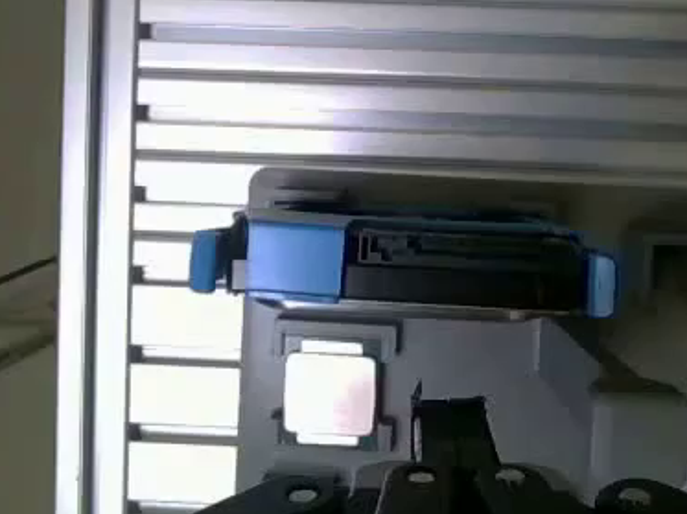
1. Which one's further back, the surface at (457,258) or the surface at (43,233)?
The surface at (43,233).
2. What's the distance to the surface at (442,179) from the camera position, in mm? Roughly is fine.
345 millimetres.
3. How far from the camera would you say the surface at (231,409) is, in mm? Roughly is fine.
369 millimetres.
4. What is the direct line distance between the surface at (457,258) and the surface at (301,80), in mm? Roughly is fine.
182 millimetres.
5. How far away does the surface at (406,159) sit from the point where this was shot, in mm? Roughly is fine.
348 millimetres.
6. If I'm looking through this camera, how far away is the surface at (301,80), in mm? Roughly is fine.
349 millimetres.
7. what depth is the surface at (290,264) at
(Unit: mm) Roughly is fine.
198 millimetres.
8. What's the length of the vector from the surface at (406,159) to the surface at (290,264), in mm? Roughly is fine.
164 millimetres.
